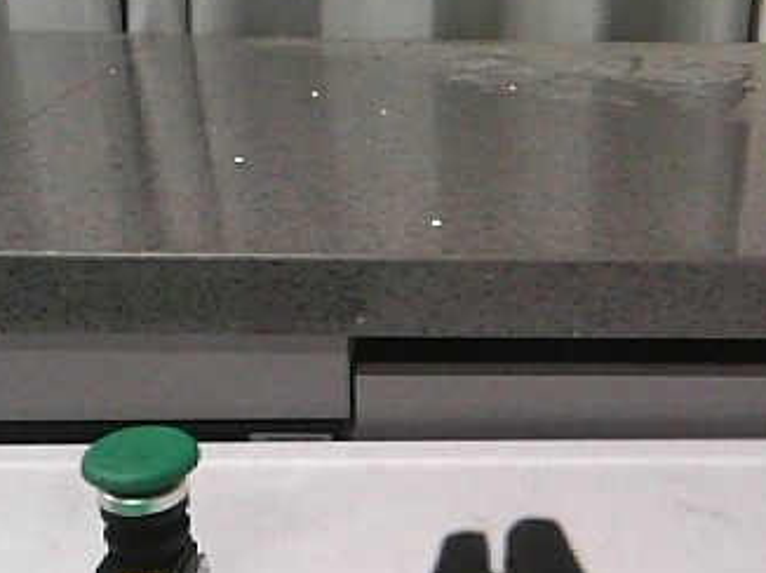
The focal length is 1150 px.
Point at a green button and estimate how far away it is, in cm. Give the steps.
Location: (139, 459)
Edge pixels: (83, 461), (196, 461)
Size in the image = 196 - 83 = 113 px
Real size: about 3.7 cm
Depth = focal length * real size / size in the image = 1150 * 3.7 / 113 = 37.7 cm
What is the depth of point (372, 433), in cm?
57.2
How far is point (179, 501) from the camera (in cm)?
39.6
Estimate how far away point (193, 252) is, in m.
0.521
